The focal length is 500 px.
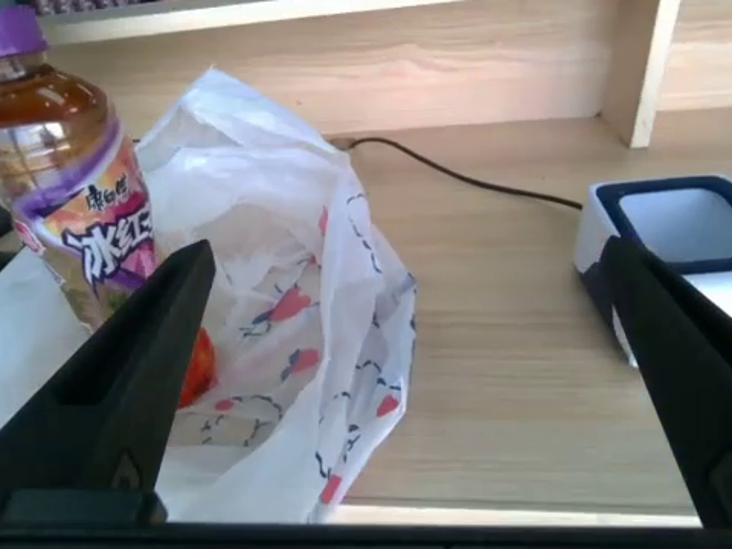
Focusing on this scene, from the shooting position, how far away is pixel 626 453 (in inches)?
9.77

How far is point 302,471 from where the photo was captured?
0.609 ft

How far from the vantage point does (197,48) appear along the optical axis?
61.3cm

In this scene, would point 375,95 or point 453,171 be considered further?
point 375,95

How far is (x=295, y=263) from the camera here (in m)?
0.407

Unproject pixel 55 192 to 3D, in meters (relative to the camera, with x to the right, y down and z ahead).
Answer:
(-0.133, -0.035, 0.214)

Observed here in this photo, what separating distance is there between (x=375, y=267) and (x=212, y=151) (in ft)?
0.590

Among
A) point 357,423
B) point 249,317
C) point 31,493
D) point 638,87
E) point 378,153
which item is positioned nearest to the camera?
point 31,493

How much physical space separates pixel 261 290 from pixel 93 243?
0.531ft

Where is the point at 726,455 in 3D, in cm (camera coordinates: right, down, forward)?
(5.6, 2.8, 7.6)

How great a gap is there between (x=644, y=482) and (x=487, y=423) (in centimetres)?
7.9

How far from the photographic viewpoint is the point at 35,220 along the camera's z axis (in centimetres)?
22.0

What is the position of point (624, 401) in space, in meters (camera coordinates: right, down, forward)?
(0.143, 0.070, 0.272)

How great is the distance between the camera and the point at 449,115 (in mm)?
631

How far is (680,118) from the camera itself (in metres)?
0.566

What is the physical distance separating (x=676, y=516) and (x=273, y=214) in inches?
13.53

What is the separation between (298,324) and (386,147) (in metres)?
0.325

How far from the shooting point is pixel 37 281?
0.296m

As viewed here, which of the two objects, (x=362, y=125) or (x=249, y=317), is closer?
(x=249, y=317)

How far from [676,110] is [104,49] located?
0.701 m

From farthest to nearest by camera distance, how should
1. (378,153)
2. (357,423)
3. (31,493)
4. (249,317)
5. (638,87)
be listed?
(378,153)
(638,87)
(249,317)
(357,423)
(31,493)

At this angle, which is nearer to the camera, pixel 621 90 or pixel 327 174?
pixel 327 174

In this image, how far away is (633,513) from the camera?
0.225 m
